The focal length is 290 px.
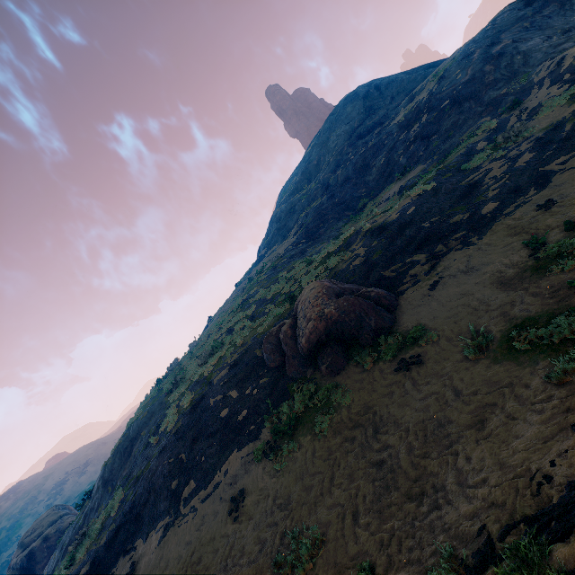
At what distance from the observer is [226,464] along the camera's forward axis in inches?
393

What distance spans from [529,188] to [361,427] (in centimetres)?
1059

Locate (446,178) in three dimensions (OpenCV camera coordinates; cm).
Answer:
(810, -558, 1469)

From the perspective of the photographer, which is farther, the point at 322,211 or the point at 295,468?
the point at 322,211

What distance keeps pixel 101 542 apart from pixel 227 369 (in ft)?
28.8

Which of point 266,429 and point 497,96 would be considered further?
point 497,96

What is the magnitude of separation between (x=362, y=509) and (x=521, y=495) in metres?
2.81

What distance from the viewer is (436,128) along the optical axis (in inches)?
818

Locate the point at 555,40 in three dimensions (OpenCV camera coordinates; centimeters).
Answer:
(1622, -1492, 1739)

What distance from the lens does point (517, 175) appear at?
37.0ft

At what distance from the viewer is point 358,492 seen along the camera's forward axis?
5.14 metres

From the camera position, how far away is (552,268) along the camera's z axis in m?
6.34

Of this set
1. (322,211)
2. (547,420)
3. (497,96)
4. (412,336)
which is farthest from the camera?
(322,211)

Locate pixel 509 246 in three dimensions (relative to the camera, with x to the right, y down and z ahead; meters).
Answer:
(6.56, -1.21, 8.48)

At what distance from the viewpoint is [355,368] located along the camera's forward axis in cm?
905

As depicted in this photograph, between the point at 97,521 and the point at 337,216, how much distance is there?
25.8 m

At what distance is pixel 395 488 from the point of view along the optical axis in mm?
4559

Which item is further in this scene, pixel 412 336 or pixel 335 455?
pixel 412 336

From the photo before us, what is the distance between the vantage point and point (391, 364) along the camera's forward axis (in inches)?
315

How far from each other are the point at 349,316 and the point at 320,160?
117ft

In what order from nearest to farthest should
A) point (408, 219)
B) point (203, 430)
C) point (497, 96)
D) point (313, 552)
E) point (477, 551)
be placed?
1. point (477, 551)
2. point (313, 552)
3. point (203, 430)
4. point (408, 219)
5. point (497, 96)

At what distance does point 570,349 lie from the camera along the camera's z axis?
3.83 meters

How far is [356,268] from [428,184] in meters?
6.07
